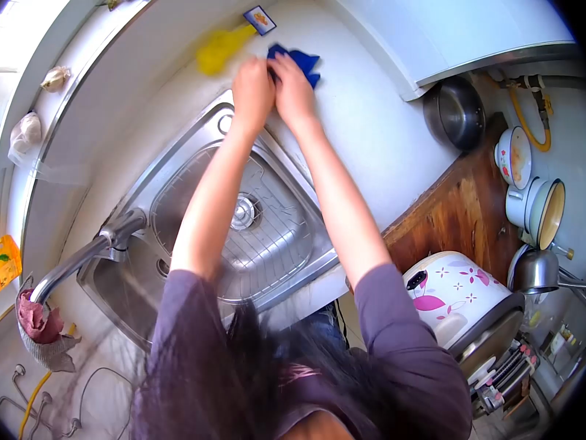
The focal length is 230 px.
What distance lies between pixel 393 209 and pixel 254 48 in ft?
1.36

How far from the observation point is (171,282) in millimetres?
208

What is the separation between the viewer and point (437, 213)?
379mm

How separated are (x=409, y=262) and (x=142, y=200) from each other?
22.50 inches

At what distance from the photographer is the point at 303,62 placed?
0.33 m

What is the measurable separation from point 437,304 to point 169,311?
36.0 cm

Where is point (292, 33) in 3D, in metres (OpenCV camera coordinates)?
(0.008, -0.343, 0.310)

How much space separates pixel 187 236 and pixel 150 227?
267mm

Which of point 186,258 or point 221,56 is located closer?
point 186,258

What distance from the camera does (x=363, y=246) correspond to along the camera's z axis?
260 millimetres

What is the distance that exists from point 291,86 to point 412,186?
1.009ft

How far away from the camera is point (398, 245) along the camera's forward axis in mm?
389

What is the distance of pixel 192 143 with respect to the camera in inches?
14.72

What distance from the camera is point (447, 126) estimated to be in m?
0.36

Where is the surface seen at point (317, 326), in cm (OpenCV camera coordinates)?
(6.5, 27.1, 52.7)

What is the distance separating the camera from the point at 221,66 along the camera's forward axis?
0.32 meters

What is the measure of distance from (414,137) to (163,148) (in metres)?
0.50

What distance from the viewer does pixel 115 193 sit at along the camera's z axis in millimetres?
381

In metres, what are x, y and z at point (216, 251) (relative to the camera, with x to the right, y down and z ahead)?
(-0.090, 0.037, 0.253)
